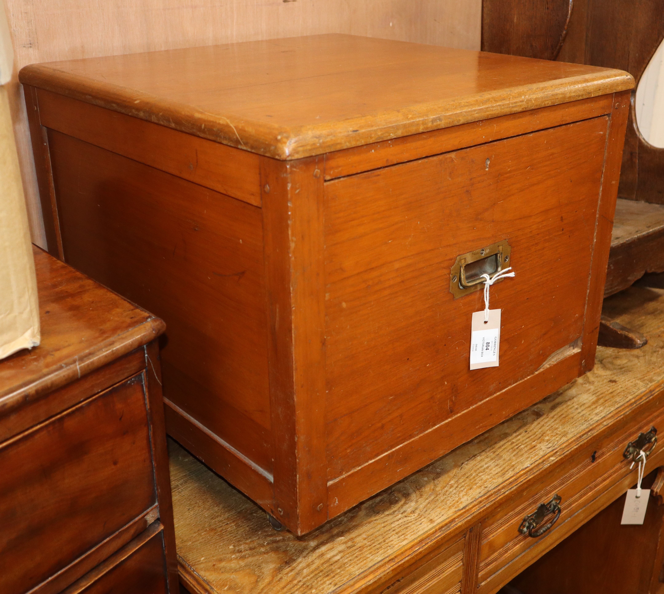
Input: Looking at this picture, how long is the auction tag at x=485, y=340?
(1) 8 centimetres
(2) 69 centimetres
(3) 33 centimetres
(4) 16 centimetres
Output: (1) 8 centimetres
Input: Any idea how wide the auction tag at x=485, y=340 is?
Output: 4 centimetres
Input: how long is the recessed handle plate at x=478, y=267
(1) 4 centimetres
(2) 2 centimetres
(3) 9 centimetres
(4) 1 centimetre
Output: (3) 9 centimetres
Input: Please report the distance between the lens and the white string tie at x=489, y=284.
(1) 75 centimetres
(2) 135 centimetres
(3) 246 centimetres
Output: (2) 135 centimetres
Input: Can you measure the box lid at x=321, y=90 to the auction tag at x=485, y=340?
(1) 61 centimetres
(2) 39 centimetres
(3) 25 centimetres
Output: (2) 39 centimetres
